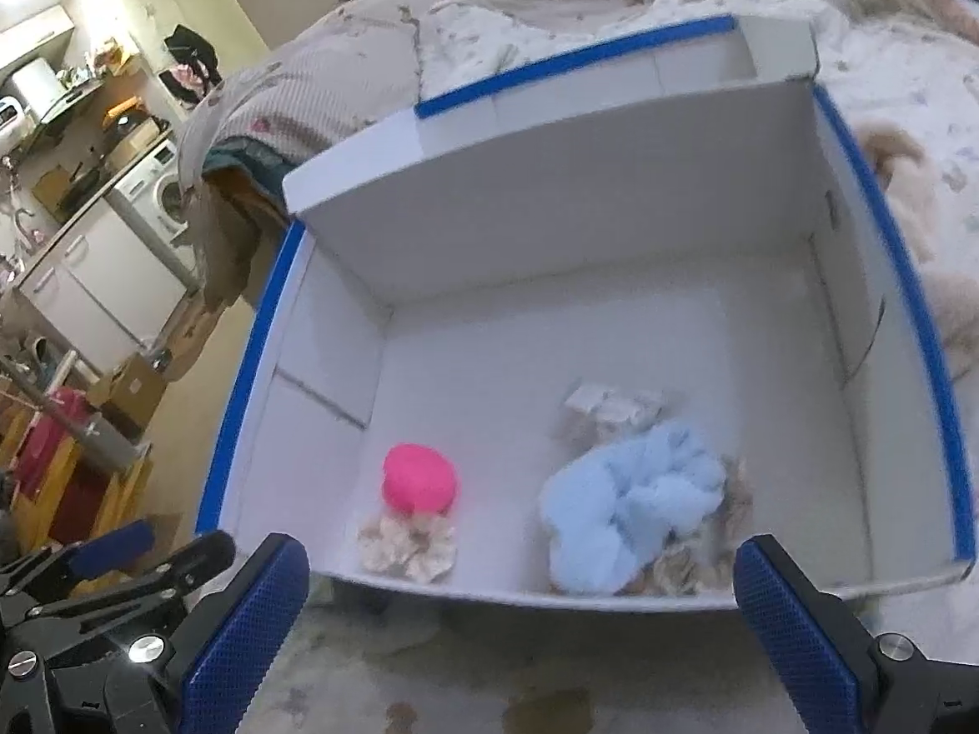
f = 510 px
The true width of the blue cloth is 0.059 meters.
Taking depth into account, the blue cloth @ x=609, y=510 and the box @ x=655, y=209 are 0.186 meters apart.
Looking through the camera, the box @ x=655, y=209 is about 0.294 meters away.
